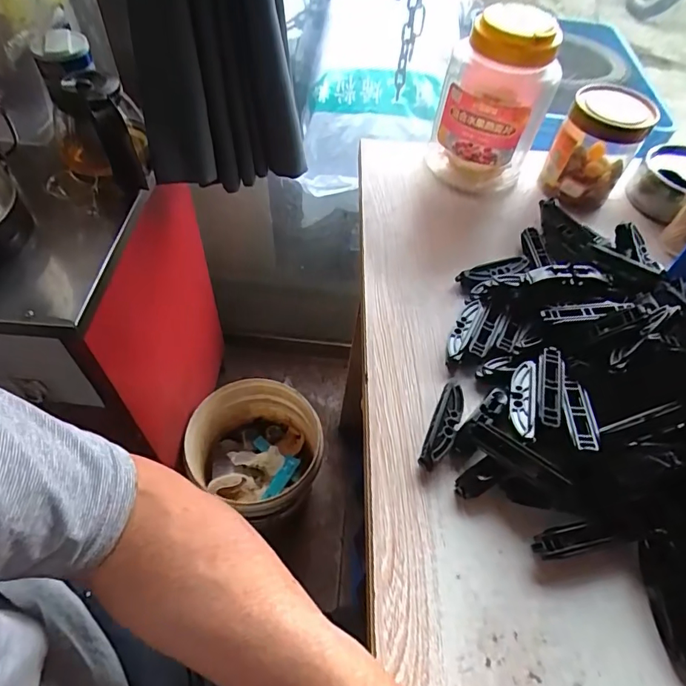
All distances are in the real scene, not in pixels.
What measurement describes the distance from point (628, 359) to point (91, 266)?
2.052ft

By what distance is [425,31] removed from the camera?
0.951 m

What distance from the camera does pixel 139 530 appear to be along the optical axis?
0.288 metres

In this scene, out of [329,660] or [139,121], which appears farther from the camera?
[139,121]

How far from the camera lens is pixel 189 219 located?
0.725m

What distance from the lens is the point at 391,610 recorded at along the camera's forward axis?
0.307 m

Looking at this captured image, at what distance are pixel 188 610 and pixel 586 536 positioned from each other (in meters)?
0.262

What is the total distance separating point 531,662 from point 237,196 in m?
0.895

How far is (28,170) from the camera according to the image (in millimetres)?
618

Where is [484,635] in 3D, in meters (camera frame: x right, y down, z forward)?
(0.090, 0.186, 0.302)

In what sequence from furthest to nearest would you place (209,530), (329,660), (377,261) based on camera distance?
(377,261)
(209,530)
(329,660)

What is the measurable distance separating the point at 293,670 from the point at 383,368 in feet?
0.761

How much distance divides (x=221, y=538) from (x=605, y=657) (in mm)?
253

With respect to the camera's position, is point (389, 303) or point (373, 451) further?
point (389, 303)

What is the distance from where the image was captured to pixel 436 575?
0.321 metres

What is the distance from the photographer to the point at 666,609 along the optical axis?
306 millimetres

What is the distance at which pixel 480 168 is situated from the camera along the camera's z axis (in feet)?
1.792

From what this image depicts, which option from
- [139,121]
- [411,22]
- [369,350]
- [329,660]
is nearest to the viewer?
[329,660]

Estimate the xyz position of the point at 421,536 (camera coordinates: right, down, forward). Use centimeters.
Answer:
(5.5, 13.6, 33.3)

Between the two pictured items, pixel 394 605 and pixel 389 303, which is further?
pixel 389 303

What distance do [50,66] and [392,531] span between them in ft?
1.975

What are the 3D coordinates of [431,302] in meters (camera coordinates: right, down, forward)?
(0.087, -0.040, 0.466)

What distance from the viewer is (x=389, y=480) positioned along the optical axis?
354 mm
